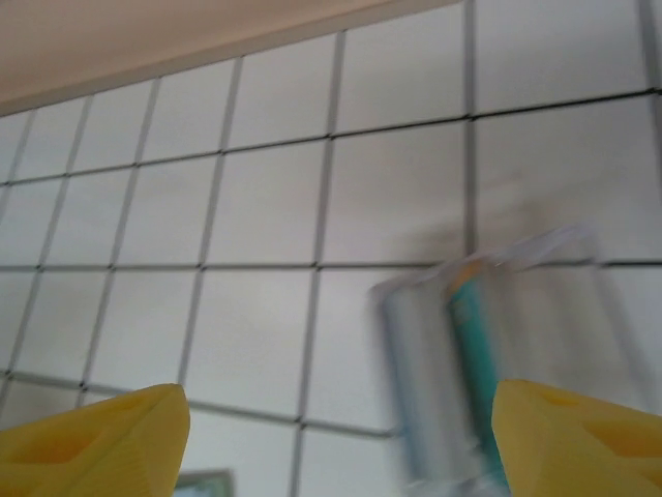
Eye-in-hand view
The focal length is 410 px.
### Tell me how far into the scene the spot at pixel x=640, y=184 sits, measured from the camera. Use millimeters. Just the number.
217

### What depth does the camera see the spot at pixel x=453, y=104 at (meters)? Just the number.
0.273

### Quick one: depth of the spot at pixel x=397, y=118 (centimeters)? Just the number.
28.6

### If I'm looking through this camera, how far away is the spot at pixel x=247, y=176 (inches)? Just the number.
12.8

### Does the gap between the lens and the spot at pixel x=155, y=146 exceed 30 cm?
yes

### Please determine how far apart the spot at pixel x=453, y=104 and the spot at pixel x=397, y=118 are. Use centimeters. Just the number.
3.8

